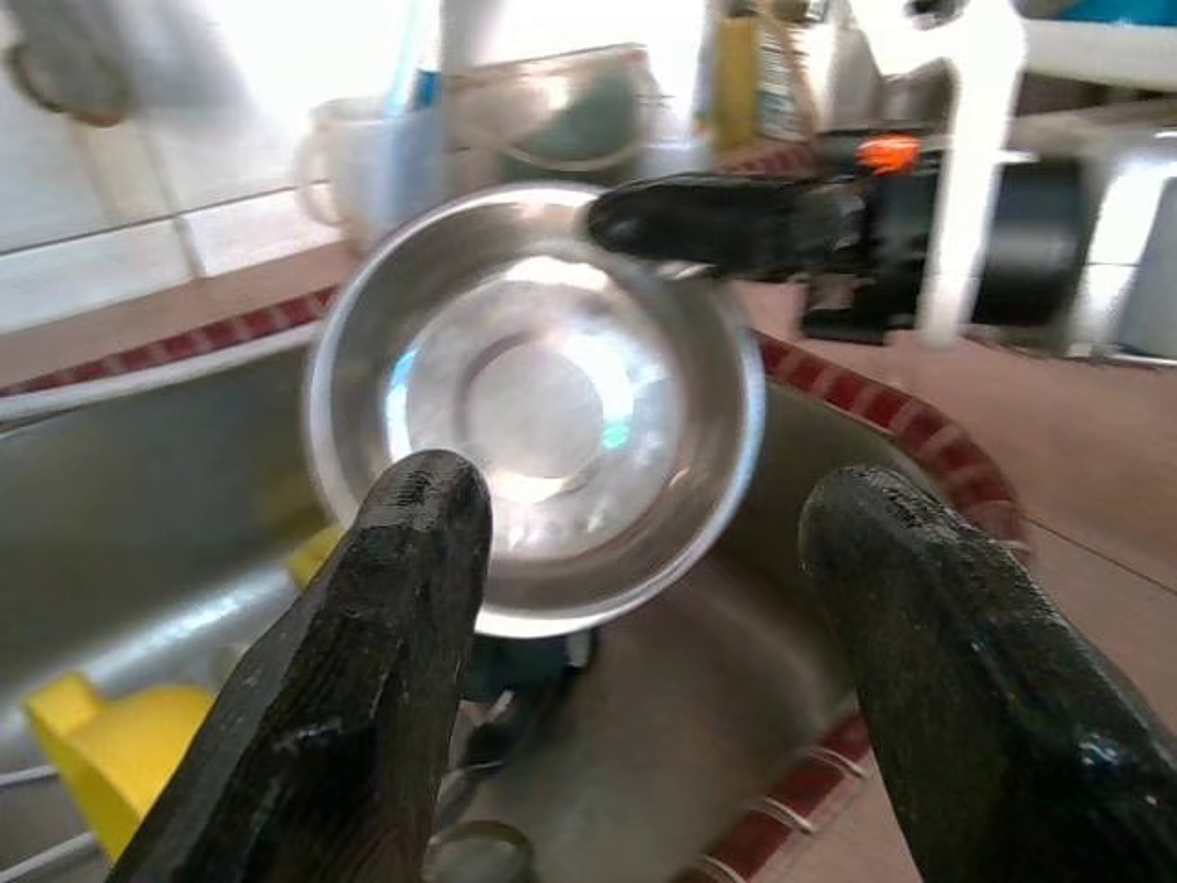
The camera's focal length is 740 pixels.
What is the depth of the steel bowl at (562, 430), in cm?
23.6
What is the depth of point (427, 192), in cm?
41.9
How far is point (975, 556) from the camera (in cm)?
7.4
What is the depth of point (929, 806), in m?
0.073
